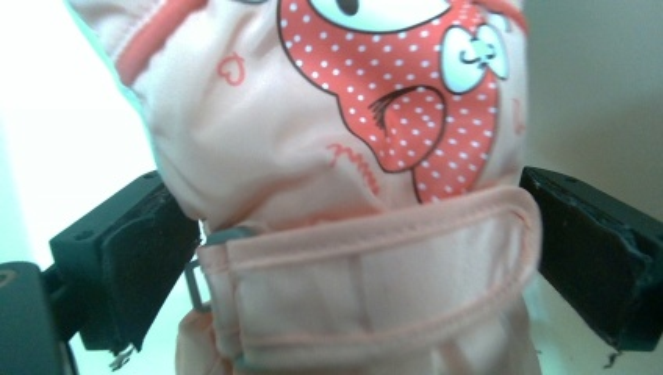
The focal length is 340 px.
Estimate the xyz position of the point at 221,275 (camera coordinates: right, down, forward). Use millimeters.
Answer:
(-17, 14, 53)

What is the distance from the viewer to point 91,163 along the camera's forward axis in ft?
0.471

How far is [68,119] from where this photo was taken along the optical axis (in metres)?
0.144

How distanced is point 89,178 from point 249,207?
0.125m

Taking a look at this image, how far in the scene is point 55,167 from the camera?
0.143 metres

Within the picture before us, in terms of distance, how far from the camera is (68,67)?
0.145 metres

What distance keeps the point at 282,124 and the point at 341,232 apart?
0.019 m

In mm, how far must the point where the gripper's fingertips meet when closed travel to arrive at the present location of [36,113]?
145

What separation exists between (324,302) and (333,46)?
39 mm

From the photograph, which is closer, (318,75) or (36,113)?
(318,75)

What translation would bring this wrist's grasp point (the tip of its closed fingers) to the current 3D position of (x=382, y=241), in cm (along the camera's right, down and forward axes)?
(-0.3, 0.1, -6.2)

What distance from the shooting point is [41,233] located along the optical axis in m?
0.137

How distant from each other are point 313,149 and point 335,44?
1.7 centimetres

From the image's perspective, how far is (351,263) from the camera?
0.050 metres

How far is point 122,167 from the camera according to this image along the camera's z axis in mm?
144

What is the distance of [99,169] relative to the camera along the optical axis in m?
0.143

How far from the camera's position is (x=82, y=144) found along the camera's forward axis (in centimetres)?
14.4

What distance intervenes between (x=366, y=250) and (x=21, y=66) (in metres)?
0.178

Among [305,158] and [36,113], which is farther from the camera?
[36,113]

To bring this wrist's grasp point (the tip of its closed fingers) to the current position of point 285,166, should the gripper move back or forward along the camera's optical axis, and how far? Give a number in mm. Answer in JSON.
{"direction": "back", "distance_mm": 60}

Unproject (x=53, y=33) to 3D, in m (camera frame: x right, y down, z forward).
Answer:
(-0.120, -0.067, 0.146)

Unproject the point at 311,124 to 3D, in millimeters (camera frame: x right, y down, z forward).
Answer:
(-3, -10, 53)

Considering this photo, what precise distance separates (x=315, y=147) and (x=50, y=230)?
5.62 inches

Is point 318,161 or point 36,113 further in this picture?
point 36,113
